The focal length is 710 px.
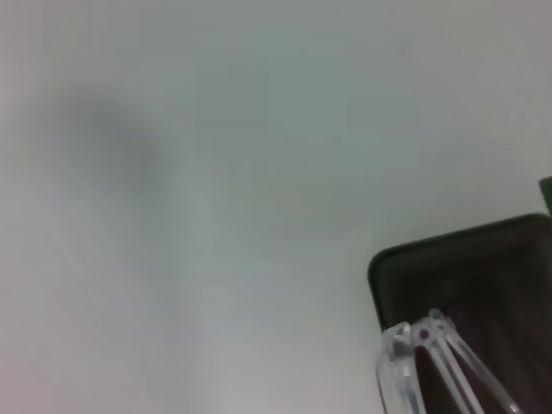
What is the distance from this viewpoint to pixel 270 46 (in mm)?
275

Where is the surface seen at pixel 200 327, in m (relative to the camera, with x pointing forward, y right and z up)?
(0.258, -0.027, -0.044)

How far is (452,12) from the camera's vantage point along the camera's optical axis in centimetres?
26.5

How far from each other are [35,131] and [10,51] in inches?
1.47

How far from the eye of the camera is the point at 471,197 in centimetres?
25.2

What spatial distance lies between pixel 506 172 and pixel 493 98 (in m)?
0.03

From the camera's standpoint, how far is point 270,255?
10.20 inches

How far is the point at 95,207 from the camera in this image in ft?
0.89

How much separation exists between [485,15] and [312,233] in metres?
0.10

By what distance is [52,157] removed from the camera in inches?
10.98

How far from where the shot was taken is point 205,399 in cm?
25.3

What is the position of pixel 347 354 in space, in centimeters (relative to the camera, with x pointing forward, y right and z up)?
(24.9, 2.5, -5.1)

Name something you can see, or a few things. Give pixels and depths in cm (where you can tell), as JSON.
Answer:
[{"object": "case", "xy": [483, 273], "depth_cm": 23.9}, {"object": "glasses", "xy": [447, 389]}]

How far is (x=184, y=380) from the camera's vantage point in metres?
0.26

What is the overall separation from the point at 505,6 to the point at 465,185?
2.68 inches
